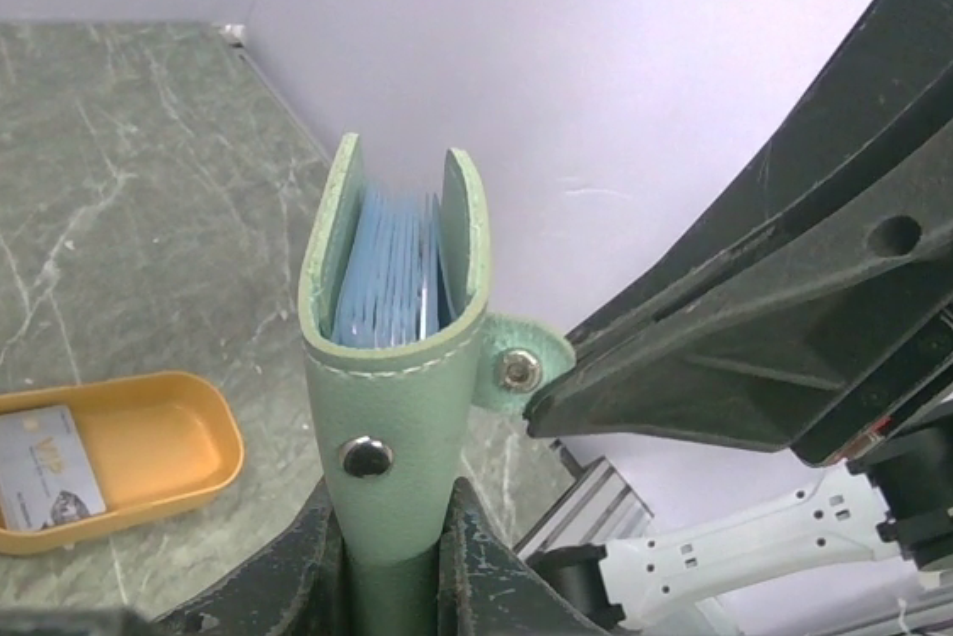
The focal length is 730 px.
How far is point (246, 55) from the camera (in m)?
0.928
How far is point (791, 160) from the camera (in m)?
0.154
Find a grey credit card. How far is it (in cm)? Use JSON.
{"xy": [34, 453], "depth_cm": 49.1}
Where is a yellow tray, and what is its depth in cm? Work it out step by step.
Position in the image: (158, 429)
Opposite edges: (75, 387), (114, 531)
Apparent size = sqrt((114 - 75)^2 + (531 - 387)^2) = 149 px
Physical size ≈ 10.9 cm
Depth = focal length * physical size / apparent size = 730 * 10.9 / 149 = 53.4 cm
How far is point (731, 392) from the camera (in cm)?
17.5
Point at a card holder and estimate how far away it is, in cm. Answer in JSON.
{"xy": [394, 394], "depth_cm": 8.6}
